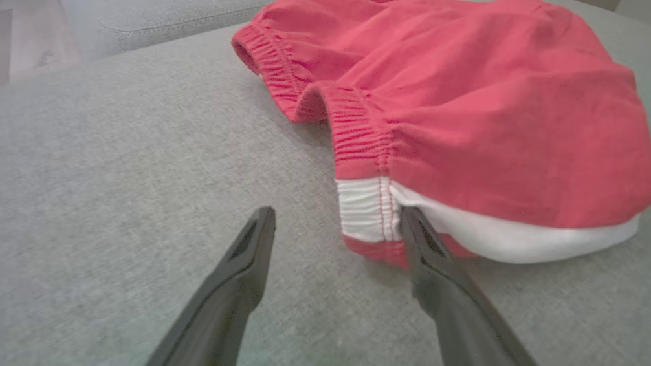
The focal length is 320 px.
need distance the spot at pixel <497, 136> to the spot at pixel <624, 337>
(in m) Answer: 0.094 m
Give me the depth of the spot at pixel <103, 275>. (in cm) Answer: 11.6 cm
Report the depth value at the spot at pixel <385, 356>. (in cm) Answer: 10.1 cm
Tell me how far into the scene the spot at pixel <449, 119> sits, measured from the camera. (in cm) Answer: 11.5 cm
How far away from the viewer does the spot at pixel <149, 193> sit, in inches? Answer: 5.6 in
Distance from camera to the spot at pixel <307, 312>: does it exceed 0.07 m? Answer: Yes
